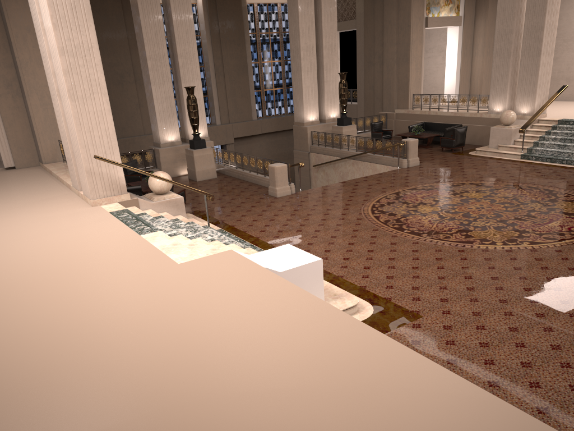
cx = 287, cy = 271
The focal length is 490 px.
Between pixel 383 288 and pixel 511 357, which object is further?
pixel 383 288

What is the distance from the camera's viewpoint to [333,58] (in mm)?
18920

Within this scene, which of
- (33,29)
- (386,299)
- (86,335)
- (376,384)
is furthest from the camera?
(33,29)

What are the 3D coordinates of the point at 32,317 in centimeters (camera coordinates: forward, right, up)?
(516, -266, -48)

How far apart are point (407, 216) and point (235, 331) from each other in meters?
7.11

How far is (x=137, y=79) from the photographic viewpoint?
70.9 feet

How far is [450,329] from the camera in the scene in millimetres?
6231

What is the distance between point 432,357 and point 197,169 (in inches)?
456

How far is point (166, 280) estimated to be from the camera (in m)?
5.83

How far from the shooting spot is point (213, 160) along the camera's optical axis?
15.7m

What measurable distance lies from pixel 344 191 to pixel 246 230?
373 cm

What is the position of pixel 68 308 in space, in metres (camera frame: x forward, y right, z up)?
(5.30, -2.34, -0.39)

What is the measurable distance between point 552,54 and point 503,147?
3306 millimetres

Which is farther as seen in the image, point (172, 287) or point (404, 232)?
point (404, 232)

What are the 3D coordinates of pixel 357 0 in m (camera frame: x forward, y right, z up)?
(21.65, 3.11, 11.88)

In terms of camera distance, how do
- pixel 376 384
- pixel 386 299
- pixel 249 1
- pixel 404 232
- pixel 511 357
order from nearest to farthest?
pixel 376 384, pixel 511 357, pixel 386 299, pixel 404 232, pixel 249 1

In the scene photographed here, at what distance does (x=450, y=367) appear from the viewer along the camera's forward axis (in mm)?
5491

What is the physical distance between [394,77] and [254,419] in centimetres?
2027

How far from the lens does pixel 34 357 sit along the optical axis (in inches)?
174

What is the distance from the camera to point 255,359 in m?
4.13

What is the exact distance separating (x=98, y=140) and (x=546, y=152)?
41.9 ft

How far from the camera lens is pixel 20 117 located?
45.5 ft

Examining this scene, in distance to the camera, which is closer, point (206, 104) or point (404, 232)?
point (404, 232)
